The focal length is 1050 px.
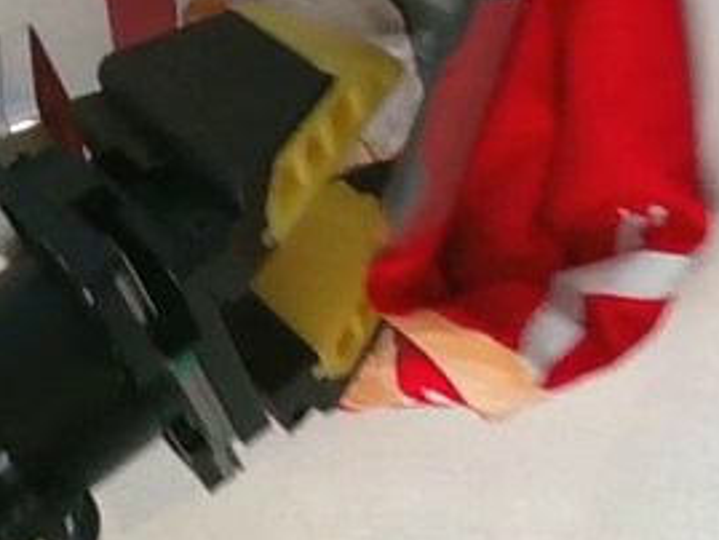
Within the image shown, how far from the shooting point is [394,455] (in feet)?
1.178

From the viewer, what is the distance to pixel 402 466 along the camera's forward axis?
357 mm

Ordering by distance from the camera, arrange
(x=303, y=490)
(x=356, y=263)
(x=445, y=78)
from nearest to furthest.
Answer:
(x=445, y=78) < (x=356, y=263) < (x=303, y=490)

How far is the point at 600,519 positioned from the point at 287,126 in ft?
0.495

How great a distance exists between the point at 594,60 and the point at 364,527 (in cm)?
20.6

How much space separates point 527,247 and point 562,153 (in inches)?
0.99

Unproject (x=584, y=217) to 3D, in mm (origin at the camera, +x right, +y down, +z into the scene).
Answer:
(51, -11, 251)

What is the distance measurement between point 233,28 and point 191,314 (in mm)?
72

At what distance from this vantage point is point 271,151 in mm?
221

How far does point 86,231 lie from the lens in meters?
0.210

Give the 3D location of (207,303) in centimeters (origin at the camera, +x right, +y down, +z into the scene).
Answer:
(-3.2, 0.7, 21.9)

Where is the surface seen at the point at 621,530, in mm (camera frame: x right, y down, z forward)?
(72, 73, 297)

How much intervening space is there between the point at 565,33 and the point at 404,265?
0.063m

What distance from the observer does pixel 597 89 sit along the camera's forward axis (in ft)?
0.792

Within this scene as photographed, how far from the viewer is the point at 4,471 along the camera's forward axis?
22.1cm

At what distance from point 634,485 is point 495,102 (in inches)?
4.41

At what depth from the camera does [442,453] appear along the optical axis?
34.0cm

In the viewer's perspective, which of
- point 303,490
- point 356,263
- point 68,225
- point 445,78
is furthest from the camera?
point 303,490

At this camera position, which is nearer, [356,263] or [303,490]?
[356,263]

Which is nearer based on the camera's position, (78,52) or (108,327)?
(108,327)

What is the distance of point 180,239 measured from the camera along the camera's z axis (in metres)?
0.217

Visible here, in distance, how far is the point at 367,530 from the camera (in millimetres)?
383
